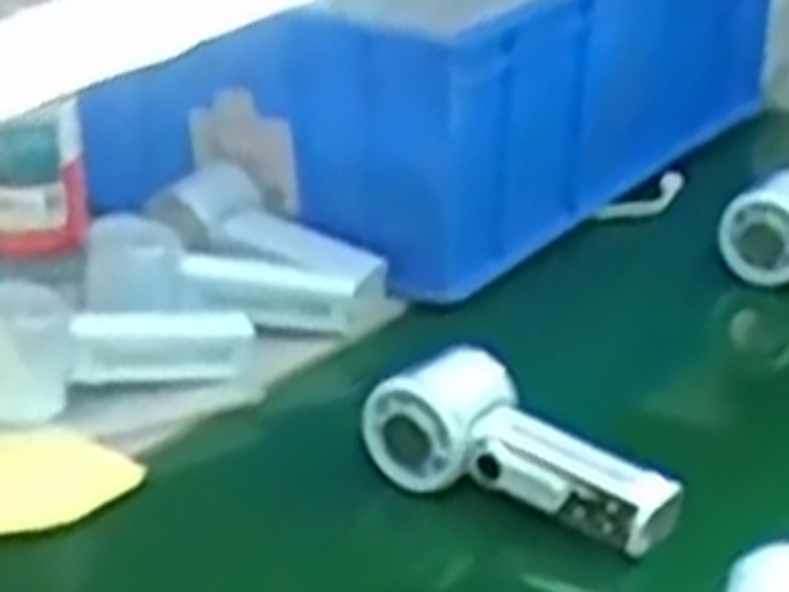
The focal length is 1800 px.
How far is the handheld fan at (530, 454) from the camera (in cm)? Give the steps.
Opposite edges: (384, 380), (641, 557)
Physical size ≈ 14.9 cm
Size in the image = sqrt((641 - 384)^2 + (557 - 380)^2) = 312 px
Depth = focal length * physical size / size in the image = 1800 * 14.9 / 312 = 86.0 cm
